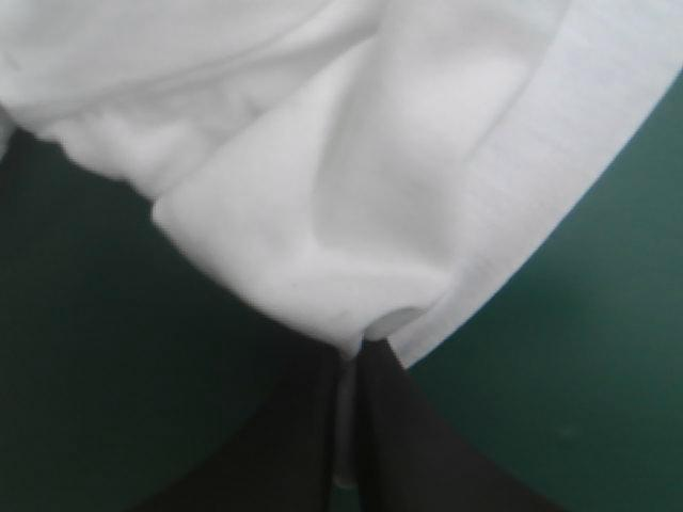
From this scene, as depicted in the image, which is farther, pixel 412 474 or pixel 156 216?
pixel 156 216

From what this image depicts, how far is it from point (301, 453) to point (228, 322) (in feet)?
0.179

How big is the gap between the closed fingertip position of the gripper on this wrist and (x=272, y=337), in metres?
0.019

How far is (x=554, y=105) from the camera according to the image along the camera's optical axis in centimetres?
10.5

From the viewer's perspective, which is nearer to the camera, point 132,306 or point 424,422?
point 424,422

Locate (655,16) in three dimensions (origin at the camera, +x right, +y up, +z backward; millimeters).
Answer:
(60, 41, -100)

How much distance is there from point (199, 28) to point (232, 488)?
81 mm

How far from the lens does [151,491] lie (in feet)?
0.442

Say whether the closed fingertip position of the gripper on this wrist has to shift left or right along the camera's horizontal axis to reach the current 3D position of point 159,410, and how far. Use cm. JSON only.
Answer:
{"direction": "left", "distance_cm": 4.5}

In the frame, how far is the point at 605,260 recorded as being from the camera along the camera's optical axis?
115 mm

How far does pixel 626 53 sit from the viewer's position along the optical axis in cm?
10.2

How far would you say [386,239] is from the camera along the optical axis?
0.109m

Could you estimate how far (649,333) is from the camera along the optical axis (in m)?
0.119

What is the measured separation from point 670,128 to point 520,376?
0.203 feet

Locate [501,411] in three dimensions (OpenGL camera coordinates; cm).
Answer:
(3.8, -4.3, -12.6)

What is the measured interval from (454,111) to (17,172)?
3.67 inches

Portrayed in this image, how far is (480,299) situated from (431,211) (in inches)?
0.95

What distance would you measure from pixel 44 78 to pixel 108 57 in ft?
0.044

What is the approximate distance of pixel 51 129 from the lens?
110 mm

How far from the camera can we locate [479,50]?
10.0 centimetres

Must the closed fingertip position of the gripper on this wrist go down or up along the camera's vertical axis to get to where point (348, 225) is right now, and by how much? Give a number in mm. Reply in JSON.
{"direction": "up", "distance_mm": 33}

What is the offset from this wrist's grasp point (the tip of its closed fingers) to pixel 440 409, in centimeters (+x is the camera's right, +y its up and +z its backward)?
(2.3, -1.0, -0.4)

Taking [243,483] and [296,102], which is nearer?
[243,483]

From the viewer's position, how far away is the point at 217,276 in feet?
0.374

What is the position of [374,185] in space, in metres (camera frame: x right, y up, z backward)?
(0.007, 0.009, -0.105)
